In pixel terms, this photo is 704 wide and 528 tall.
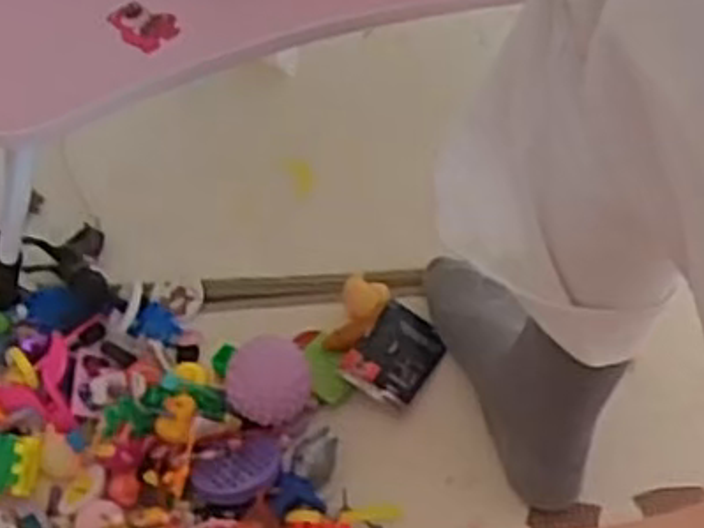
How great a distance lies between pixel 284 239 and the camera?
37.05 inches

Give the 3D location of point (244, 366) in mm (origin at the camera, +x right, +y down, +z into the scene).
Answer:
(-76, 72, 762)

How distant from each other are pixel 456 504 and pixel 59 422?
0.29m

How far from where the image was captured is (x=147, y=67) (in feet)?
2.20

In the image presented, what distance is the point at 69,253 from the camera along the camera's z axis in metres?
0.87

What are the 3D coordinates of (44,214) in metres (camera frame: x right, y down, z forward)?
(-0.268, -0.044, 0.935)

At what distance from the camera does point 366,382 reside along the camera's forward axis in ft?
2.60

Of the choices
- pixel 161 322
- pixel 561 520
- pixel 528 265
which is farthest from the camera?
pixel 161 322

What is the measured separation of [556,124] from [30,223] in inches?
21.27

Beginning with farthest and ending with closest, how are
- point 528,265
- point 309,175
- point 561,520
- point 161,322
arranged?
1. point 309,175
2. point 161,322
3. point 561,520
4. point 528,265

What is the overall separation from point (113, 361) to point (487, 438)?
0.29m

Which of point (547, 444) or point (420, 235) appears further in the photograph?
point (420, 235)

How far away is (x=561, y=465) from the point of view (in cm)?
73.4

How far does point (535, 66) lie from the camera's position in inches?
21.57

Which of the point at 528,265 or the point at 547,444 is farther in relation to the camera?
the point at 547,444

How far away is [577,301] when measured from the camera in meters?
0.61

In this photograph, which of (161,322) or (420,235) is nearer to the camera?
(161,322)

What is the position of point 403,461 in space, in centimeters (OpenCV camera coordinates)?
(3.6, 14.0, 76.6)

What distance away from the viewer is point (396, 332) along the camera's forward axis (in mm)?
819

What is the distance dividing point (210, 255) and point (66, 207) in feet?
0.43

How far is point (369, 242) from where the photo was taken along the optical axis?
946mm

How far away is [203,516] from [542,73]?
388 mm

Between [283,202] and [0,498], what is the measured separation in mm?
336
